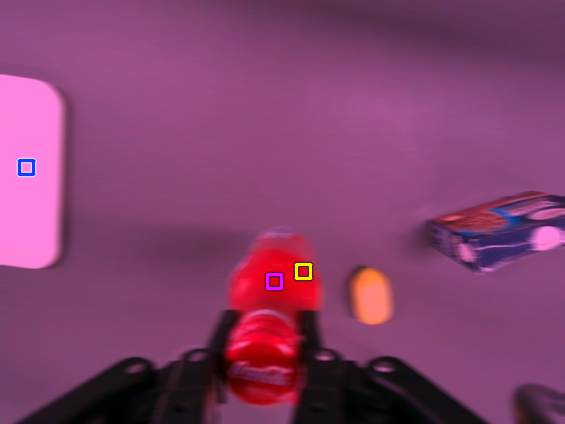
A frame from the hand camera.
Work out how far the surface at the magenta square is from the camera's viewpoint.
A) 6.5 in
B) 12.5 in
A
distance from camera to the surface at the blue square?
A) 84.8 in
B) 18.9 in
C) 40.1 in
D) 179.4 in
B
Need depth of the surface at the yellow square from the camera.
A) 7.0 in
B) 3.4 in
A
